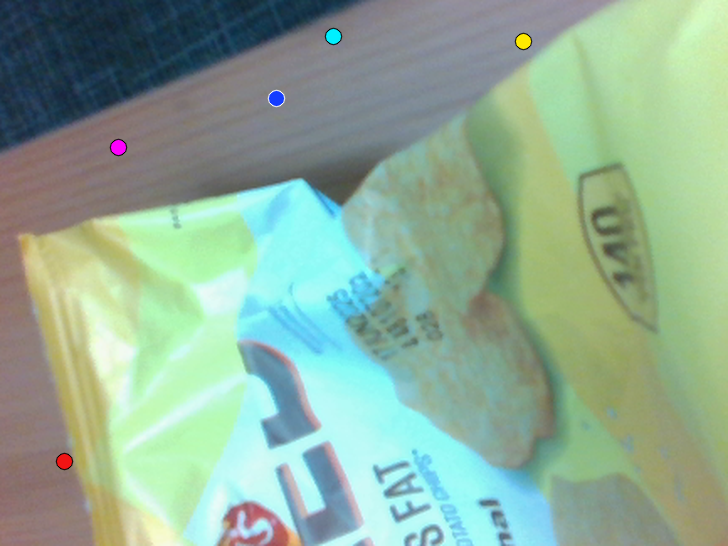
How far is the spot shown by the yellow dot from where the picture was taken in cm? 17.7 cm
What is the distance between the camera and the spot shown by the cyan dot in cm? 19.3 cm
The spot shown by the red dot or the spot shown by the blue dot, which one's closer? The spot shown by the blue dot
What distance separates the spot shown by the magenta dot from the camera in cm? 22.1 cm
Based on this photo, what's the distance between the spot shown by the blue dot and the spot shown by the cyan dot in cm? 1.8 cm
